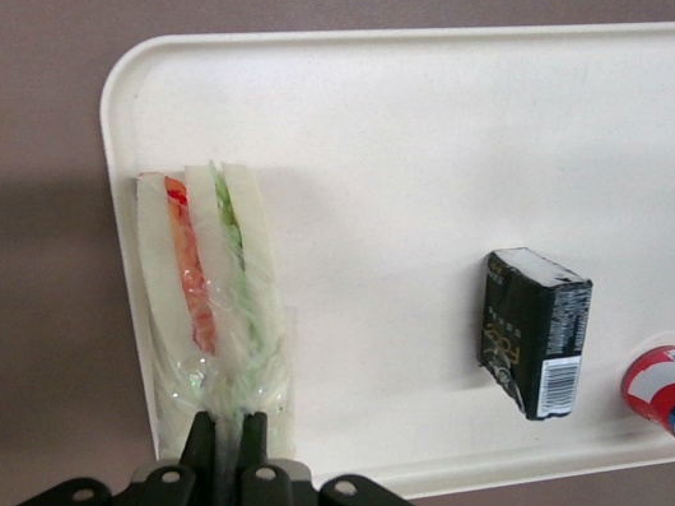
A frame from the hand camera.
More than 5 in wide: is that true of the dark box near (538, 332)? No.
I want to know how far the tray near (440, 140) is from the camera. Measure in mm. 247 mm.
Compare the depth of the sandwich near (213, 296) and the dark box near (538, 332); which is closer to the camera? The sandwich.
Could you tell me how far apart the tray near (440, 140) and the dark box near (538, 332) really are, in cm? 10.5 cm.
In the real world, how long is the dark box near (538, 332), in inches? 3.2 in.
